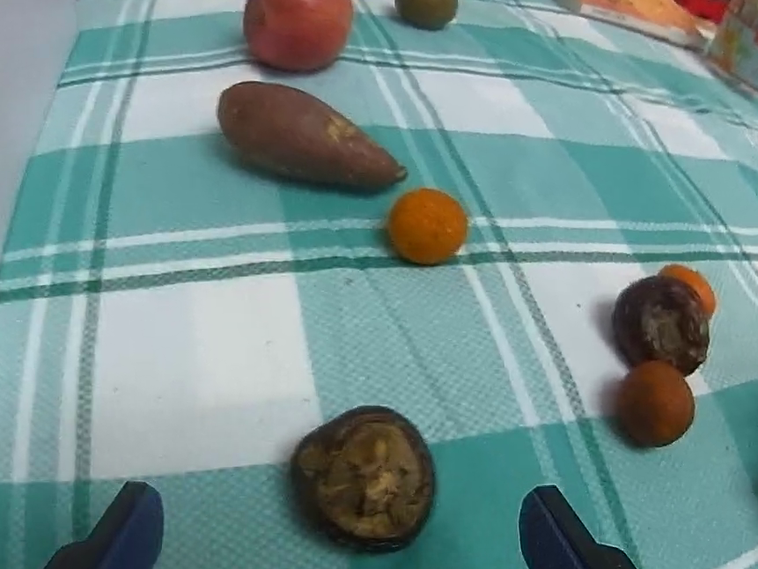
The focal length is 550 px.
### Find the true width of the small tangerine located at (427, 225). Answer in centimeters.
About 3.3 centimeters.

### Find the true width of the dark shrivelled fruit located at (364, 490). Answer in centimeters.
About 3.9 centimeters.

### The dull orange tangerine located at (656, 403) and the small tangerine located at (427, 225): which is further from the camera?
The small tangerine.

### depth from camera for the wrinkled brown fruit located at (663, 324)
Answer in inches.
About 7.4 inches.

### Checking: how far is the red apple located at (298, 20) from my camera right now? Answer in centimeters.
About 26.6 centimeters.

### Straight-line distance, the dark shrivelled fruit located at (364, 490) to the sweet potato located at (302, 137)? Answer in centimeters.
About 15.0 centimeters.

